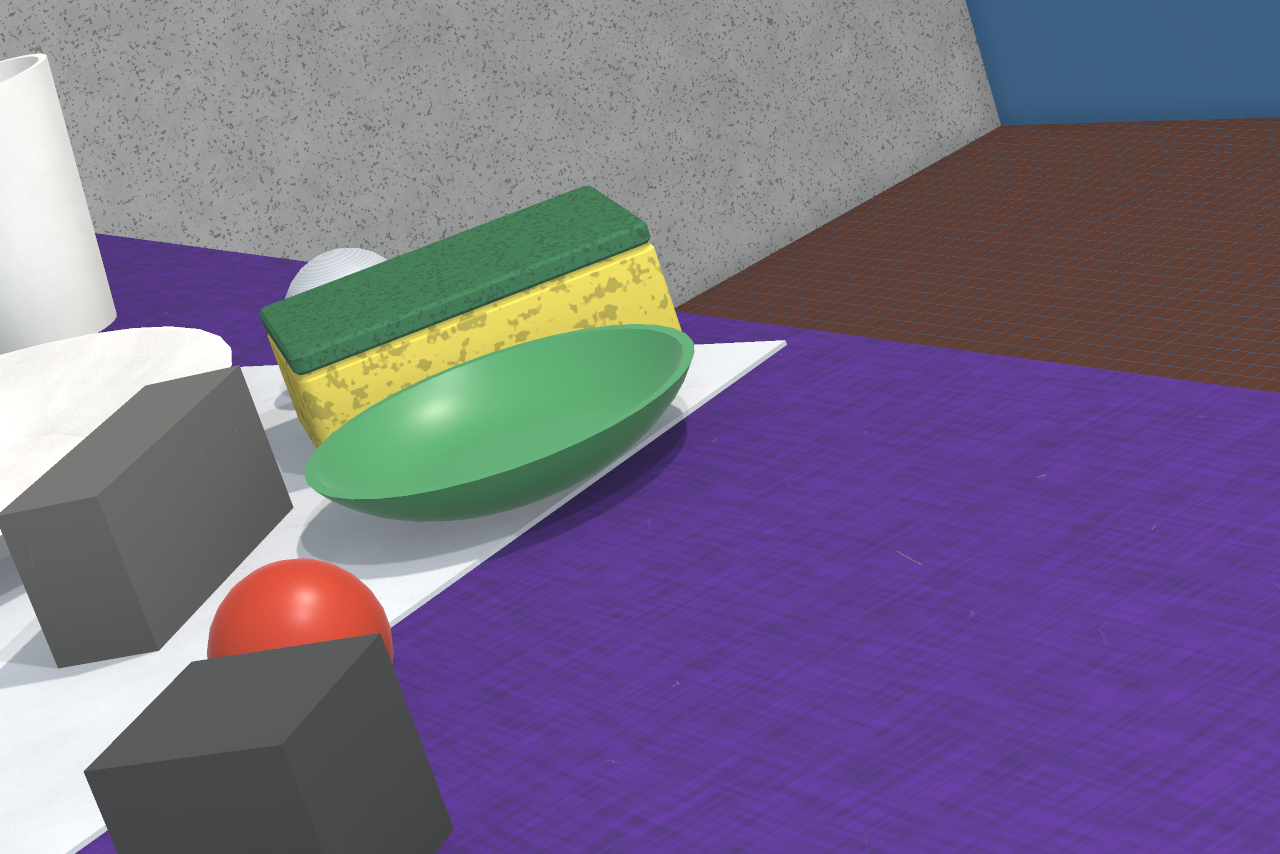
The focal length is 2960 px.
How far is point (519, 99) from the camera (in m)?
4.145
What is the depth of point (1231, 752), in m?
0.506
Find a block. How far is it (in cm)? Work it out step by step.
Pixel: (274, 760)
Opposite edges: (92, 791), (420, 741)
Apparent span = √((420 - 92)² + (791 - 741)²) = 332 px
True span ≈ 6.3 cm
Distance from the camera = focal length × true span / apparent span = 2960 × 6.3 / 332 = 56.2 cm
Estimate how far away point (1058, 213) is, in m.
4.175
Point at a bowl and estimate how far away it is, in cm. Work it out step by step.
Pixel: (504, 425)
Opposite edges: (317, 492), (688, 369)
Apparent span = √((688 - 317)² + (492 - 369)²) = 391 px
True span ≈ 9.7 cm
Distance from the camera = focal length × true span / apparent span = 2960 × 9.7 / 391 = 73.4 cm
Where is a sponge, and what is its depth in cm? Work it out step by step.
Pixel: (464, 303)
Opposite edges: (282, 373), (655, 251)
Apparent span = √((655 - 282)² + (373 - 251)²) = 392 px
True span ≈ 10.9 cm
Distance from the camera = focal length × true span / apparent span = 2960 × 10.9 / 392 = 82.3 cm
